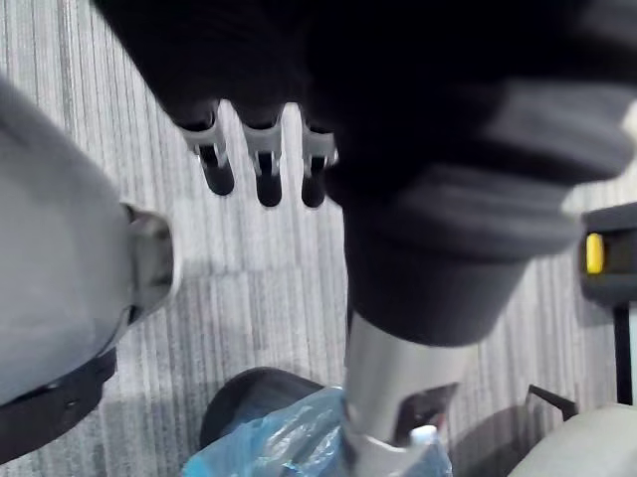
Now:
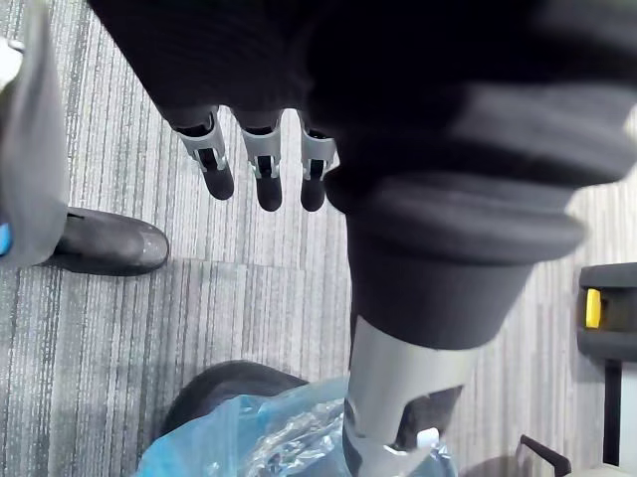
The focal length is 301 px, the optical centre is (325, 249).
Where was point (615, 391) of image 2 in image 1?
[624, 330]
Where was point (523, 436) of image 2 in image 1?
[530, 386]
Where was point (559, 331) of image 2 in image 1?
[560, 282]
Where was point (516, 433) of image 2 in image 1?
[523, 384]
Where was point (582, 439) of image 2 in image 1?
[594, 380]
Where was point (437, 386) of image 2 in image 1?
on the gripper
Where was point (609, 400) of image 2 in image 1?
[619, 340]
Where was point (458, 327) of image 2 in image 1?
on the gripper
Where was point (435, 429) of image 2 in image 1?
on the gripper
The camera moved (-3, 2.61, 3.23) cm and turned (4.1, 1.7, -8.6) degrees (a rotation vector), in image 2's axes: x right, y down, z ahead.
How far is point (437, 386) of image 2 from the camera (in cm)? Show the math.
In image 1: it moves with the camera, so can't triangulate
Depth by eye ≈ 7.2 cm
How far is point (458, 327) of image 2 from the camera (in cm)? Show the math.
In image 1: it moves with the camera, so can't triangulate
Depth by eye ≈ 6.5 cm
